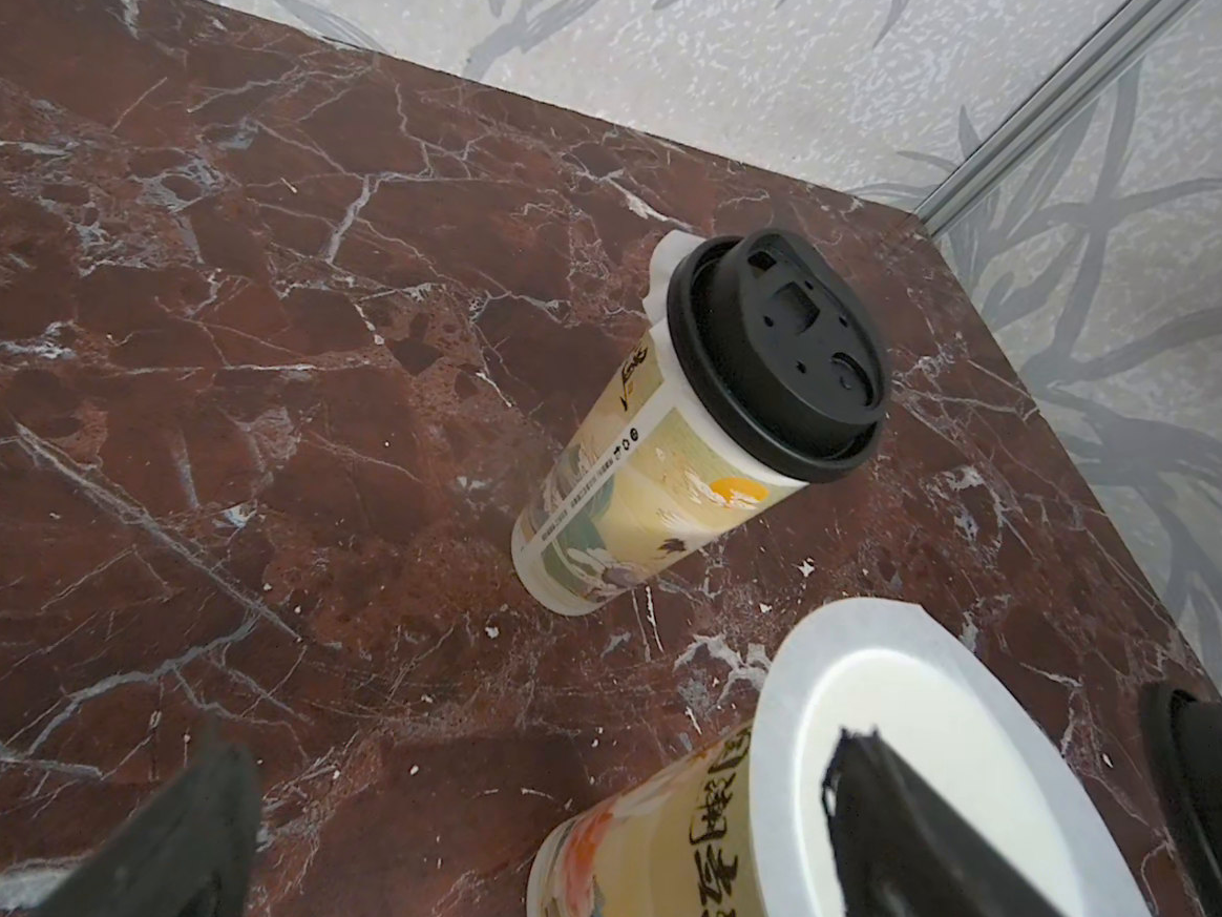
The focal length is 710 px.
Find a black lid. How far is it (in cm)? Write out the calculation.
Pixel: (772, 331)
Endpoints: (704, 243), (860, 463)
Apparent size = √((860 - 704)² + (463 - 243)²) = 270 px
Actual size ≈ 8.9 cm
Distance from the camera = focal length × actual size / apparent size = 710 × 8.9 / 270 = 23.4 cm
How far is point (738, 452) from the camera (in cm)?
22.9
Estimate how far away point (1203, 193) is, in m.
0.662
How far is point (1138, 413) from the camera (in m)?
0.692
